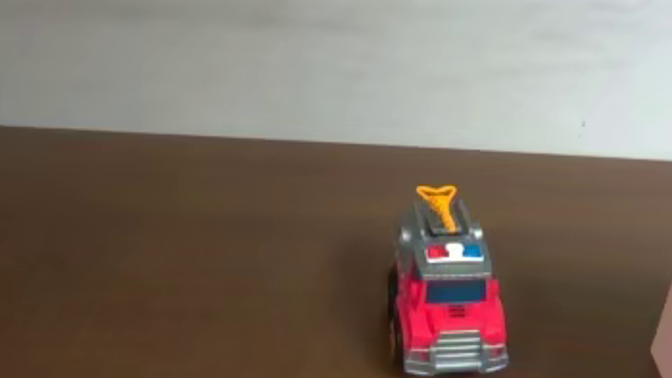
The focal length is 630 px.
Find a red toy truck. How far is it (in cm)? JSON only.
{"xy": [446, 306], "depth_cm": 33.6}
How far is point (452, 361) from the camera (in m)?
0.335
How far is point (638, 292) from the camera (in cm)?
42.0
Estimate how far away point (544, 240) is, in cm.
47.5
